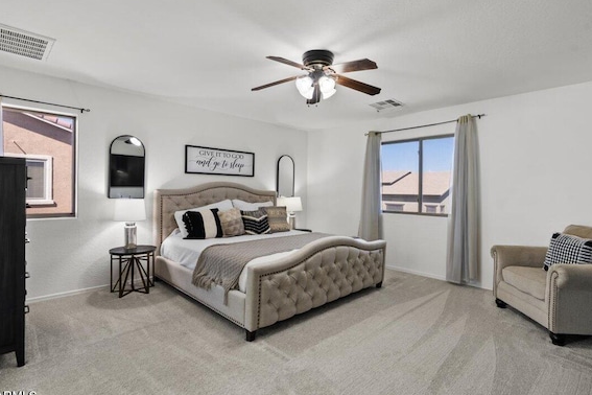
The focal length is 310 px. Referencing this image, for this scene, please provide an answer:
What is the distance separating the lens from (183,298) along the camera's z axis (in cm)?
353

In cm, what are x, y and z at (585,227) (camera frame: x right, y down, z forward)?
(302, 31, 324)

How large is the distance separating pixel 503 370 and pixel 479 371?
0.18 meters

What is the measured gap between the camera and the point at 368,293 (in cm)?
380

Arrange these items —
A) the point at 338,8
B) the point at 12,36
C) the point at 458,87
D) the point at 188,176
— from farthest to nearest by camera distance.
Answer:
1. the point at 188,176
2. the point at 458,87
3. the point at 12,36
4. the point at 338,8

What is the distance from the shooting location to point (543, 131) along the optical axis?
11.8 ft

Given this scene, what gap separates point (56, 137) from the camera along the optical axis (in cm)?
357

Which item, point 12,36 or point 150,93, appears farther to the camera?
point 150,93

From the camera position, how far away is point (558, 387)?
2024 mm

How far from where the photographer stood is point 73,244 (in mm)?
3537

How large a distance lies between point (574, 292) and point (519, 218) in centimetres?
145

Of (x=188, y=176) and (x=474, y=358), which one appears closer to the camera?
(x=474, y=358)

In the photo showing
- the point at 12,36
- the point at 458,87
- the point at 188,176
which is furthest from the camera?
the point at 188,176

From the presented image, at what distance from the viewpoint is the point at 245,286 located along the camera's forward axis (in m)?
2.63

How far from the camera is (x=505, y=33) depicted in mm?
2343

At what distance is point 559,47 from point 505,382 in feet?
8.62

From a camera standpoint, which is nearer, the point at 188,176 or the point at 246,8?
the point at 246,8

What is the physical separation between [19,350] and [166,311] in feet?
3.85

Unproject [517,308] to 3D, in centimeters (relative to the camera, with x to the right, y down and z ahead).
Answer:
(219, 110, 308)

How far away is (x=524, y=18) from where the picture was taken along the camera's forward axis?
213cm

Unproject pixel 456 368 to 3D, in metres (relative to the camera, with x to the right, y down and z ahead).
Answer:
(1.13, 1.20, 2.20)

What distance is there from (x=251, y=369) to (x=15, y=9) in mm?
2962

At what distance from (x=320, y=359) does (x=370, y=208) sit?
3.15 meters
